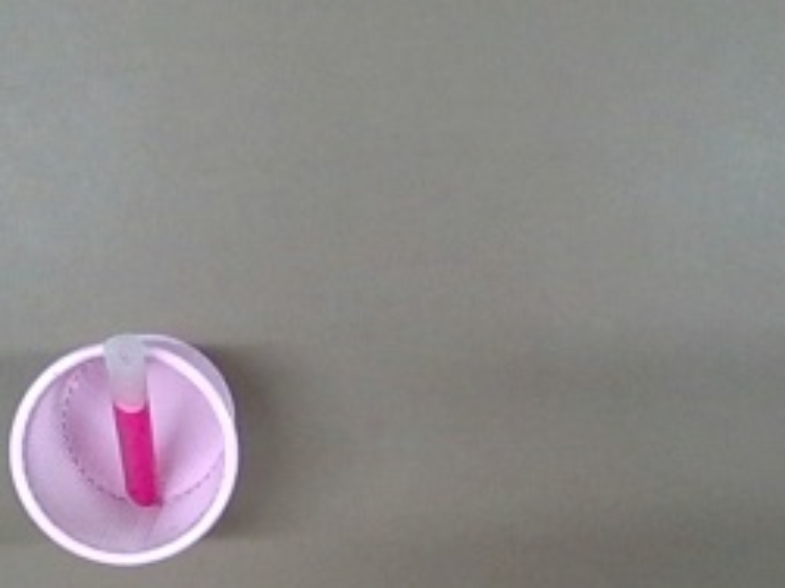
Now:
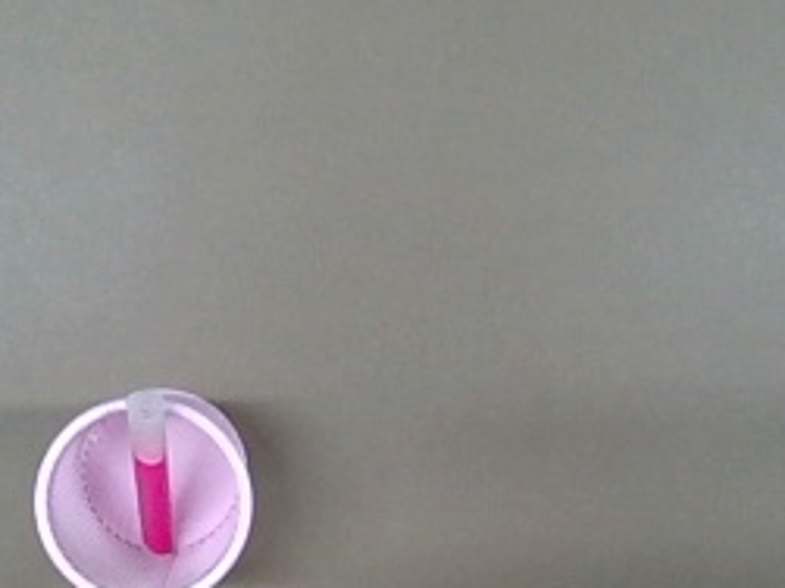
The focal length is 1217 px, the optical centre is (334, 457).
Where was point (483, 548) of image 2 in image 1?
[481, 498]
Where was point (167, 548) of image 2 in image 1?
[151, 500]
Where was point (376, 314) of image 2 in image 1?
[369, 253]
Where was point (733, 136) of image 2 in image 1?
[744, 62]
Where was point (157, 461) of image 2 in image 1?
[138, 409]
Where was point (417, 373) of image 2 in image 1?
[412, 316]
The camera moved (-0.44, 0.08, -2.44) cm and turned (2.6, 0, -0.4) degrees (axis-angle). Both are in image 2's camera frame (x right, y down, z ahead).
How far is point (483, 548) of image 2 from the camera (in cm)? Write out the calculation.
Same point in image 1: (481, 498)
Lens distortion: small
Without the rotation = (481, 498) rotated by (-2.6, 0, 0.4) degrees = (481, 554)
Shift in y = 554 - 548 = 6 px, too small to triangulate
Depth by eye ≈ 61.8 cm
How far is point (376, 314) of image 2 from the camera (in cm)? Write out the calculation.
Same point in image 1: (369, 253)
Lens distortion: small
Without the rotation = (369, 253) rotated by (-2.6, 0, 0.4) degrees = (370, 310)
Shift in x = 370 - 376 = -6 px, too small to triangulate
Depth by eye ≈ 60.1 cm
